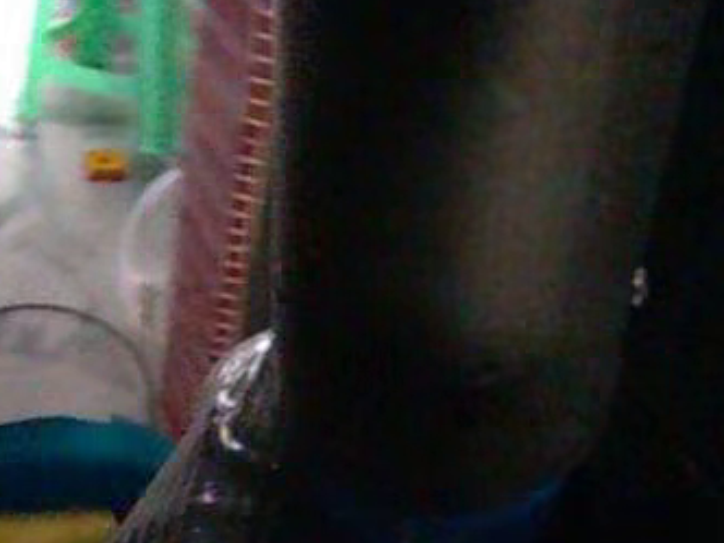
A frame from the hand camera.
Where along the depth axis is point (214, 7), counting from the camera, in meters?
It's 0.794 m away.

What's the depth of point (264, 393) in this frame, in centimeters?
It's roughly 7.1 cm from the lens.

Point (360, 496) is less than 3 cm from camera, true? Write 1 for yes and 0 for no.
0

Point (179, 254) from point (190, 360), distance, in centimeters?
Close to 11.5 cm.

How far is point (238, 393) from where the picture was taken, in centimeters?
Roughly 7.2 cm from the viewpoint.

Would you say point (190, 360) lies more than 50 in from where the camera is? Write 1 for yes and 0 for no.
0

